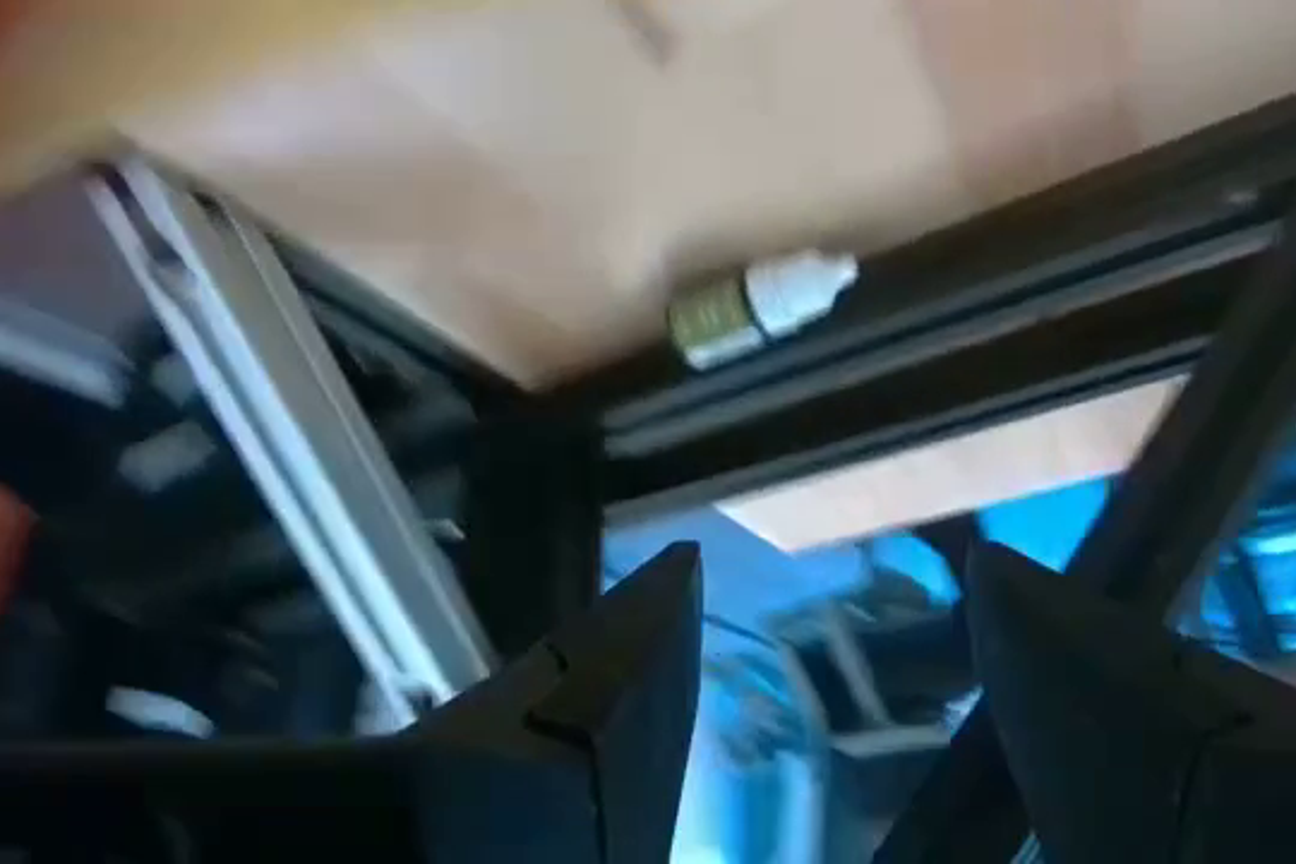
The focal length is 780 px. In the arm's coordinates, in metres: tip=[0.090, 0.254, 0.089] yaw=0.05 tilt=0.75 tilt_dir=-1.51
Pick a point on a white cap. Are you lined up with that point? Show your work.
White cap: at (798, 284)
Where the gripper would land if it went straight down: (810, 87)
Gap right in the image: about 0.000 m
Gap up in the image: about -0.049 m
Image right, in the arm's axes = (cos(yaw), sin(yaw)) = (cos(0.05), sin(0.05)) = (0.999, 0.050)
Image up, in the arm's axes = (-sin(yaw), cos(yaw)) = (-0.050, 0.999)
Move = gap right * image right + gap up * image up = 0.000 * (0.999, 0.050) + (-0.049) * (-0.050, 0.999) = (0.002, -0.049) m
Goal = tip + move = (0.090, 0.254) + (0.002, -0.049) = (0.092, 0.205) m
Distance to move = sqrt(0.002^2 + (-0.049)^2) = 0.049 m
Lined up (within 0.02 m)? 0.049 >= 0.02, so no
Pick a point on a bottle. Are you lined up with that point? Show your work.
Bottle: at (745, 310)
Where the gripper would land if it went straight down: (810, 87)
Gap right in the image: about -0.014 m
Gap up in the image: about -0.053 m
Image right, in the arm's axes = (cos(yaw), sin(yaw)) = (cos(0.05), sin(0.05)) = (0.999, 0.050)
Image up, in the arm's axes = (-sin(yaw), cos(yaw)) = (-0.050, 0.999)
Move = gap right * image right + gap up * image up = -0.014 * (0.999, 0.050) + (-0.053) * (-0.050, 0.999) = (-0.011, -0.054) m
Goal = tip + move = (0.090, 0.254) + (-0.011, -0.054) = (0.079, 0.200) m
Distance to move = sqrt((-0.011)^2 + (-0.054)^2) = 0.055 m
Lined up (within 0.02 m)? 0.055 >= 0.02, so no
